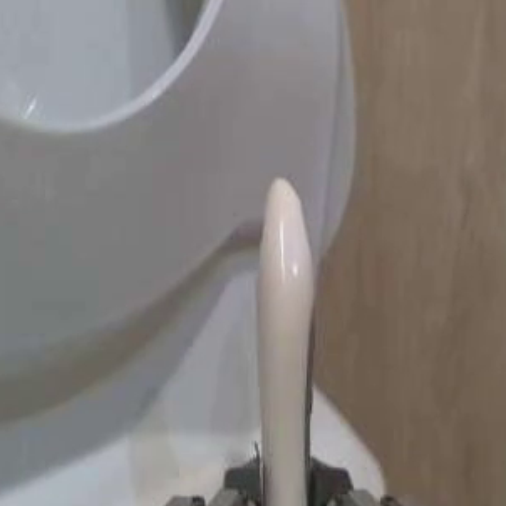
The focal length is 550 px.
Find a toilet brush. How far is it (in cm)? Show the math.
Location: (283, 391)
Endpoints: (258, 363), (310, 363)
Size in the image = 310 - 258 = 52 px
Real size ≈ 1.8 cm
Depth = focal length · real size / size in the image = 550 · 1.8 / 52 = 19.0 cm
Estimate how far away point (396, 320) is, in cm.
61.8
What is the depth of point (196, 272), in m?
0.27
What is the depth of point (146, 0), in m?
0.29
